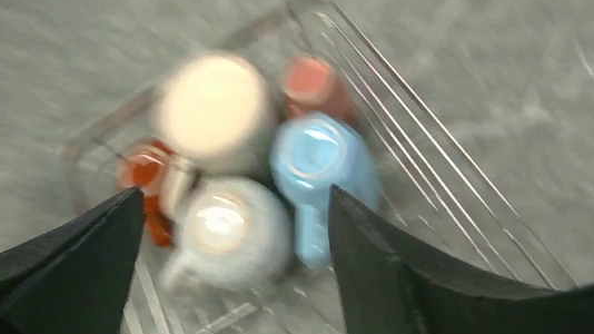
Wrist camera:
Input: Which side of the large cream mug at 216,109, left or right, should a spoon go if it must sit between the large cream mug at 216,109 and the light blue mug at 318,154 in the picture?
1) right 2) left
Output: 1
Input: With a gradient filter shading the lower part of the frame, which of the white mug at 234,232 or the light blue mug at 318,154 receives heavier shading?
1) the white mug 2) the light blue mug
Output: 1
